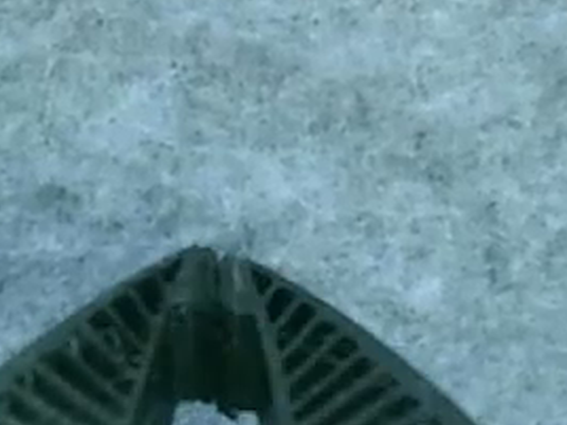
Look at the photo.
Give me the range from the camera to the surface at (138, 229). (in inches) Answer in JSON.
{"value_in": 5.9}
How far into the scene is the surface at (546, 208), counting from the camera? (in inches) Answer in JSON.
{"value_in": 5.6}
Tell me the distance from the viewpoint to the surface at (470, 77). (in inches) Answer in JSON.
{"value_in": 5.7}
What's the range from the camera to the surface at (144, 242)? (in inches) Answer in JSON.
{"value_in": 5.9}
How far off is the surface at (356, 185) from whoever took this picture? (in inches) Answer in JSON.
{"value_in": 5.7}
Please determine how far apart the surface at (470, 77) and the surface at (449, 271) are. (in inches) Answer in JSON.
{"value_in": 1.2}
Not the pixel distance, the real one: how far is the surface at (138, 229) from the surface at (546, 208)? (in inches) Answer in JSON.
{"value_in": 2.4}
